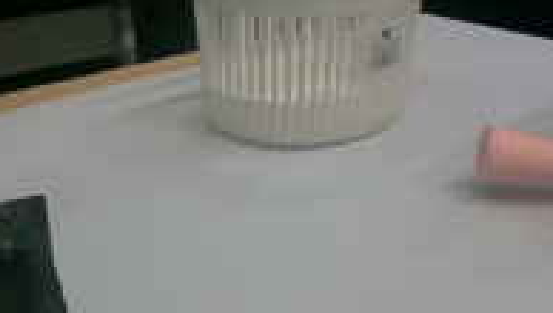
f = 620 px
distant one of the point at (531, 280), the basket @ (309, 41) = basket @ (309, 41)
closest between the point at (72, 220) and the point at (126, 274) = point at (126, 274)
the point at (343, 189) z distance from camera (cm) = 34.4
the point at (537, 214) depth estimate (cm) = 31.9
